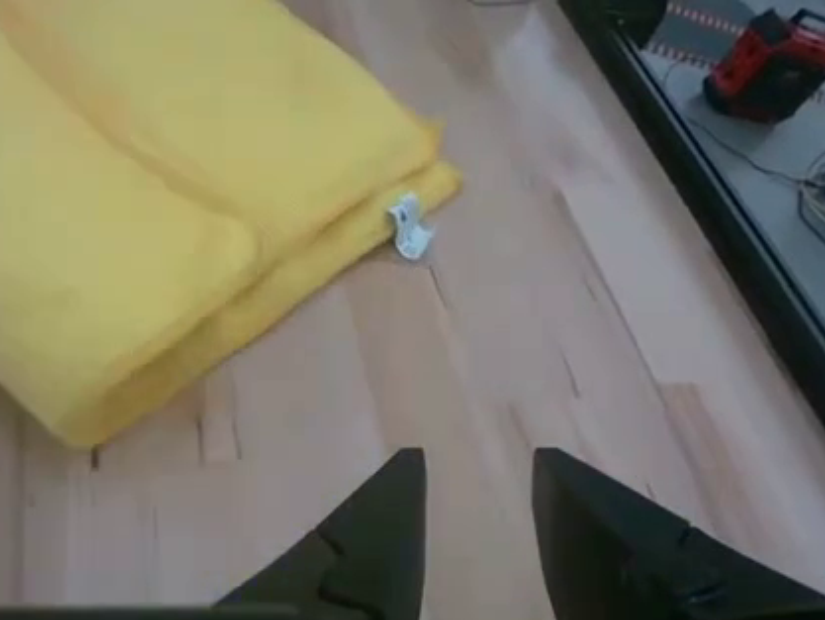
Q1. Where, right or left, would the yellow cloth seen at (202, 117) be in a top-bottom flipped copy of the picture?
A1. Left.

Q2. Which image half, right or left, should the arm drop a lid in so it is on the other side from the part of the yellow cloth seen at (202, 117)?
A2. Right.

